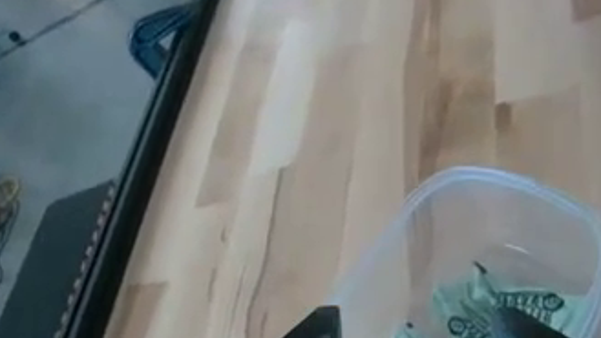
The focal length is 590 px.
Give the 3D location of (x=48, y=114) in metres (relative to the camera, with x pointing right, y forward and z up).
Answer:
(-1.240, 3.122, 0.262)

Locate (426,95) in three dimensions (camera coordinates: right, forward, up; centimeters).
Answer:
(7.4, 34.7, 4.2)

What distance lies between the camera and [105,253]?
16.80 inches

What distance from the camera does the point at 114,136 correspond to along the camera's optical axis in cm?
255.6

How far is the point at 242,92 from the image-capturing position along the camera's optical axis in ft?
1.541

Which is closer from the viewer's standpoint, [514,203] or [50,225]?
[514,203]

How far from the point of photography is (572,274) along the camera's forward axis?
0.233 meters

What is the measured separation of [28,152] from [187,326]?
113.96 inches

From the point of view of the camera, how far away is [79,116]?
2.887 metres

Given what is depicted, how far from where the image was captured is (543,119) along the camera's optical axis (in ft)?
0.941

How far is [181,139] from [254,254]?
0.160m

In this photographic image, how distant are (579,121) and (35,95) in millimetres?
3456

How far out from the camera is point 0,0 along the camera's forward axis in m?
4.507

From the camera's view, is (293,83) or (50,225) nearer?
(293,83)

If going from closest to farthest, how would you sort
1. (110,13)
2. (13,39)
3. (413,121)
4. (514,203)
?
(514,203) → (413,121) → (110,13) → (13,39)

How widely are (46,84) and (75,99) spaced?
445 millimetres

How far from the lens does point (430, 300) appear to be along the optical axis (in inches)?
10.16
